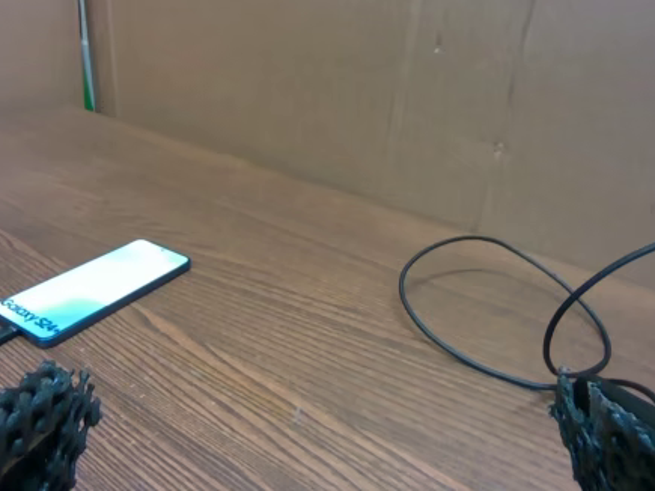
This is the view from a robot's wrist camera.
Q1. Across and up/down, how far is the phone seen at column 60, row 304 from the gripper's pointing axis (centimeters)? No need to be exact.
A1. left 23 centimetres, then down 16 centimetres

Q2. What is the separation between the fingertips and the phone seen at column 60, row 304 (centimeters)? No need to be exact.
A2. 38 centimetres

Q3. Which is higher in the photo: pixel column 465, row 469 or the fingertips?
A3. the fingertips

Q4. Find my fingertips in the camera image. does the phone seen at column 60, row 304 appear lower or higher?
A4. higher

